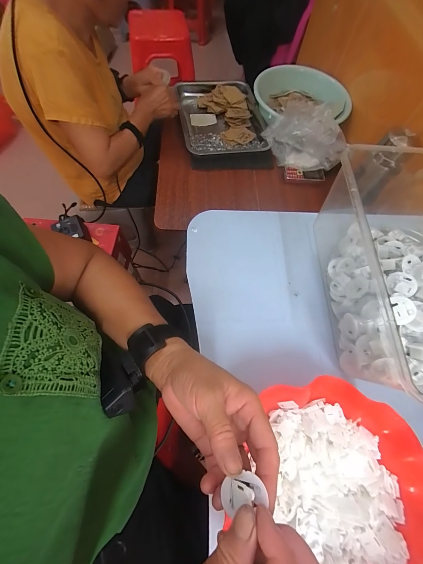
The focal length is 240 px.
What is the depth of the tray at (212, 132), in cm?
78.9
